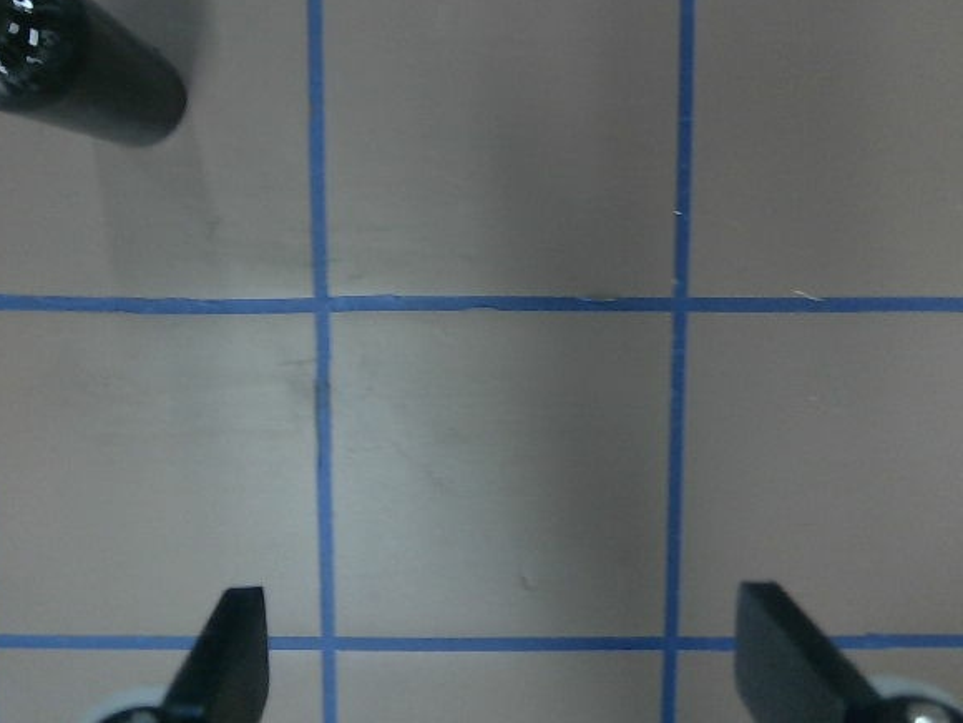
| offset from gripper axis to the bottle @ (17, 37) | 7.6 in to the left, 6.4 in up |
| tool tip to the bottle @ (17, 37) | 12.4 in |
